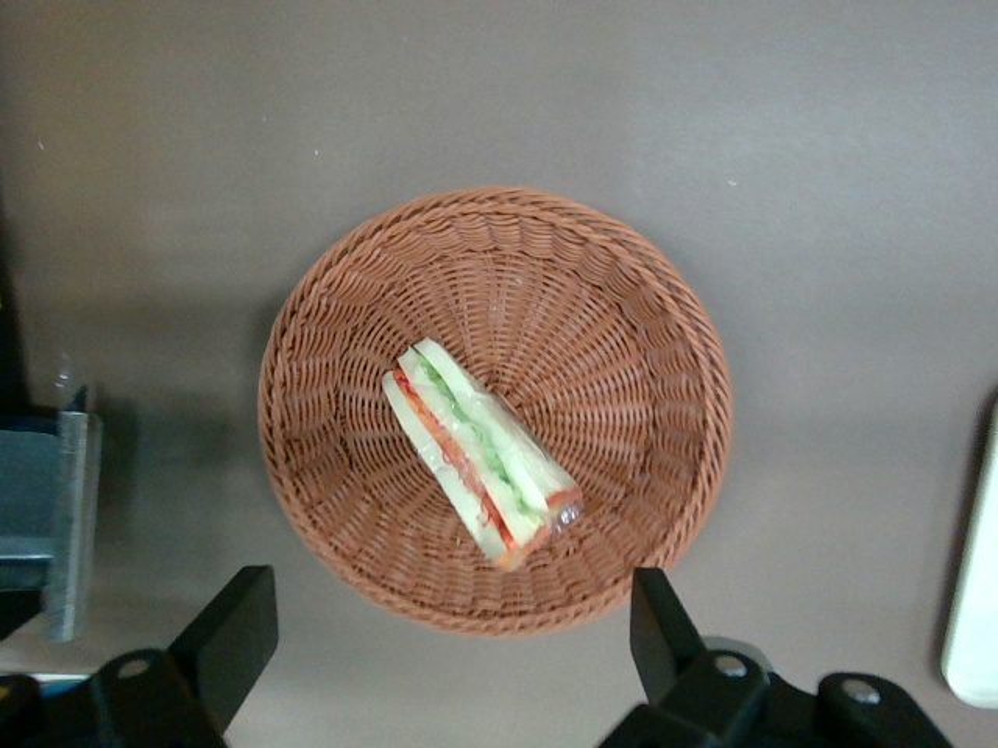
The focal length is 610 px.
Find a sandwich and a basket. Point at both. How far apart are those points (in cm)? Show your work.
Sandwich: at (515, 497), depth ≈ 32.0 cm
Basket: at (555, 303), depth ≈ 39.0 cm
Gap in the image plane ≈ 11.5 cm
Depth gap = 39.0 - 32.0 = 7.0 cm
Straight-line distance = √(gap in the image plane² + depth gap²) = √(11.5² + 7.0²) = 13.5 cm
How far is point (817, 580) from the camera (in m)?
0.453
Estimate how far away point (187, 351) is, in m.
0.425
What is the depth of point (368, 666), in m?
0.489
